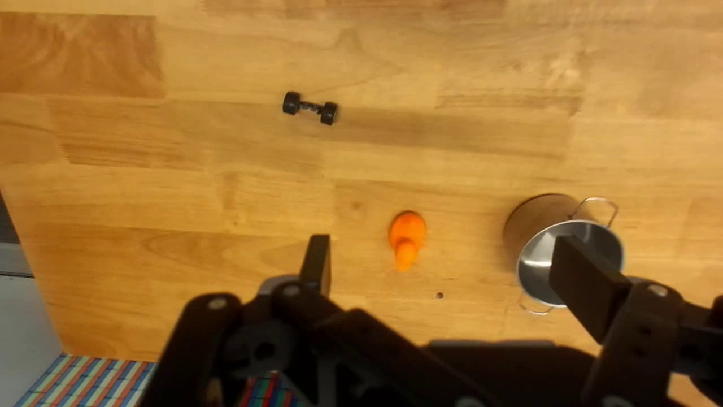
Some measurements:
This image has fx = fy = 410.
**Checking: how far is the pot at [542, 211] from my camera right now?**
399 mm

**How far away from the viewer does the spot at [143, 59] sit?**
403 mm

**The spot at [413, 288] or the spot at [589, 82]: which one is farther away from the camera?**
The spot at [413, 288]

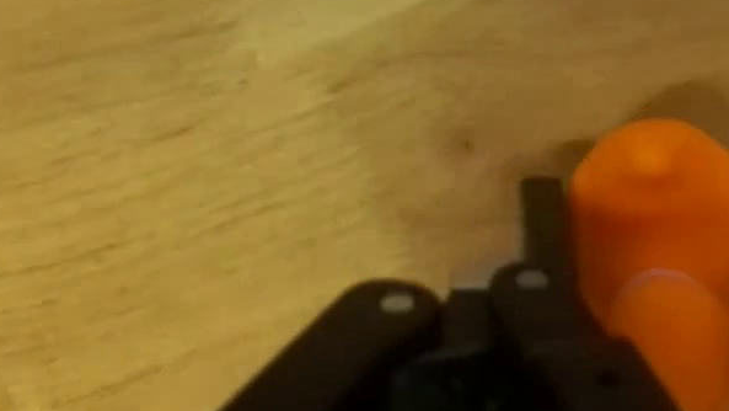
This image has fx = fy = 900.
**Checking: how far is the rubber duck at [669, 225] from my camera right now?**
147 mm

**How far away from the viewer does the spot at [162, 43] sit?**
203 mm

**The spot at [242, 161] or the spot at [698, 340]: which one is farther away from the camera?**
The spot at [242, 161]

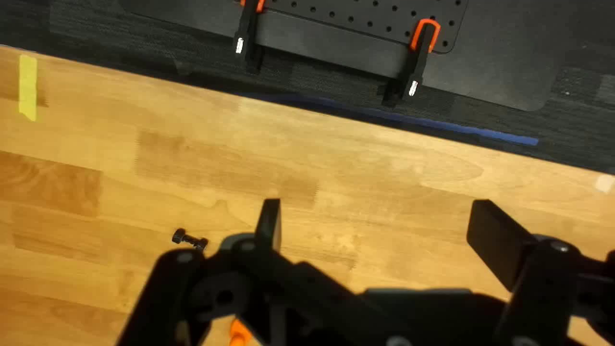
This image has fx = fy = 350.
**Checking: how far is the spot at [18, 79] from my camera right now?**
500 mm

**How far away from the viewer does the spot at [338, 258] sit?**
539 mm

